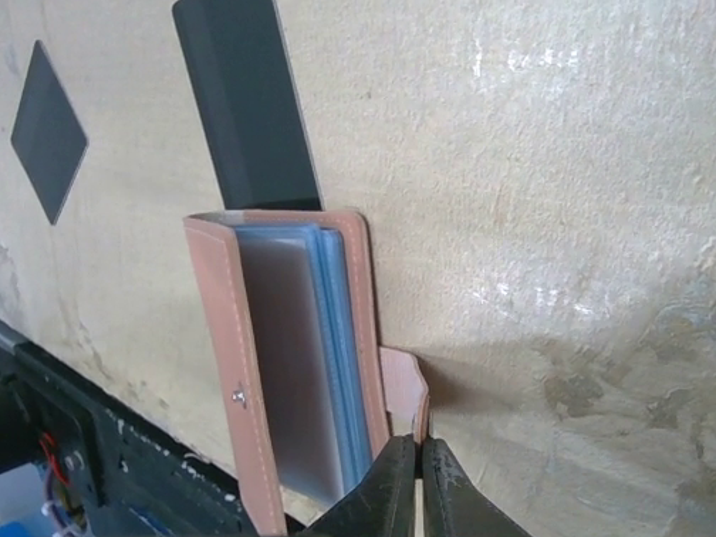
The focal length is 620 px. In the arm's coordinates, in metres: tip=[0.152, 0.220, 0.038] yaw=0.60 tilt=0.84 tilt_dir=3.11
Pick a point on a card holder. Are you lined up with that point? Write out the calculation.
Card holder: pixel (314, 385)
Going straight down, the gripper lands at: (498, 412)
Gap right in the image: about -0.069 m
Gap up in the image: about -0.009 m (as if seen from straight overhead; perspective puts the point's pixel above the landing spot)
Image right, in the arm's axes = (cos(yaw), sin(yaw)) = (cos(0.60), sin(0.60)) = (0.825, 0.565)
Image up, in the arm's axes = (-sin(yaw), cos(yaw)) = (-0.565, 0.825)
Move = gap right * image right + gap up * image up = -0.069 * (0.825, 0.565) + (-0.009) * (-0.565, 0.825) = (-0.052, -0.046) m
New position = tip + move = (0.152, 0.220) + (-0.052, -0.046) = (0.100, 0.174) m
Distance to move = sqrt((-0.052)^2 + (-0.046)^2) = 0.069 m
Lined up (within 0.02 m)? 0.069 >= 0.02, so no
